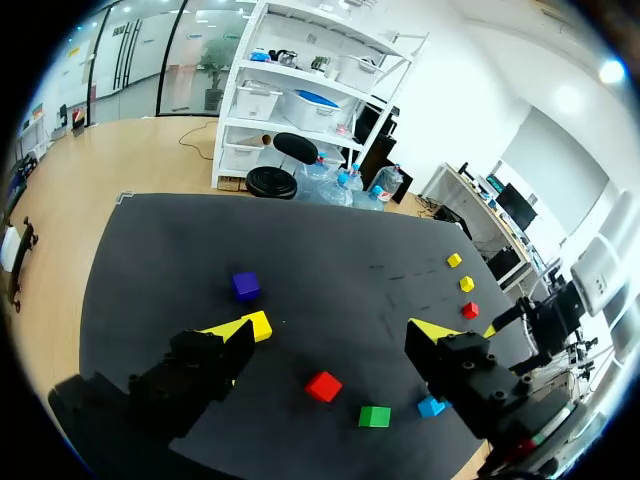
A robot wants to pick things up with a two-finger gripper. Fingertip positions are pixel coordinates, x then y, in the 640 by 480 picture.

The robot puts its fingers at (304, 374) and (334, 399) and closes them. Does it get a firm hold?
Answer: Yes

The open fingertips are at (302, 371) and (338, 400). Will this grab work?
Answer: Yes

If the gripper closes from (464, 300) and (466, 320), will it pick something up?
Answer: Yes

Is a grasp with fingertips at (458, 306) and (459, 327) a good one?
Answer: No

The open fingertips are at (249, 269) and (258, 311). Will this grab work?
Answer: Yes

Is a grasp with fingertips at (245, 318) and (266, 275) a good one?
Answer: No

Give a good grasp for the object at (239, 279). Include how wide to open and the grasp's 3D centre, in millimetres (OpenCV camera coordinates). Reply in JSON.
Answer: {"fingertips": [[226, 295], [262, 286]], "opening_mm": 55, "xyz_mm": [-119, 65, 273]}

